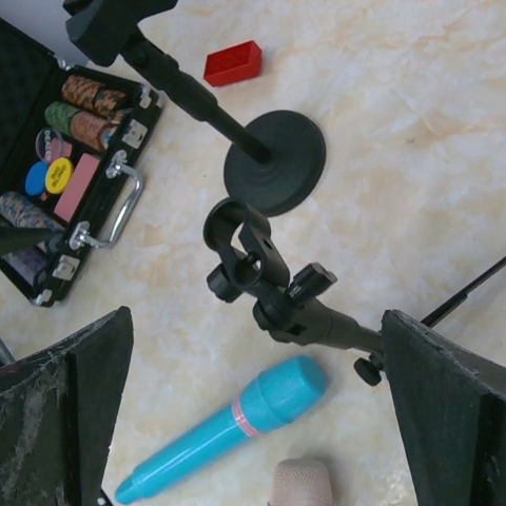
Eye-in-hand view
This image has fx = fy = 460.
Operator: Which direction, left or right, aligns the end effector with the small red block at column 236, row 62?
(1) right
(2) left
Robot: 2
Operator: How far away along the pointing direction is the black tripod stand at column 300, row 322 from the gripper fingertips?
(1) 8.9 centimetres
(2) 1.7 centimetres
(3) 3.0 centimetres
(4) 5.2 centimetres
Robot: 3
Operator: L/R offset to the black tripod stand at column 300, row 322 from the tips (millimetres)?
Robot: right by 18 millimetres
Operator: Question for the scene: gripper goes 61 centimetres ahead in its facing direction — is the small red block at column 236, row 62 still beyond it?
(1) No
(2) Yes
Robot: 1
